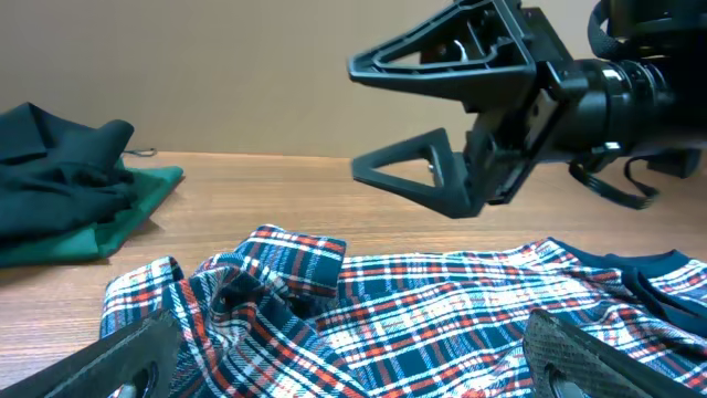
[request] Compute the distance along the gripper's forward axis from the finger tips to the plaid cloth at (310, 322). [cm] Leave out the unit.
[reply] 15.1
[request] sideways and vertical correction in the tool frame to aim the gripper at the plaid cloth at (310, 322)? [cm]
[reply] 3.6 left, 15.0 down
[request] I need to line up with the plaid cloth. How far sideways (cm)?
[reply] 3.6 left
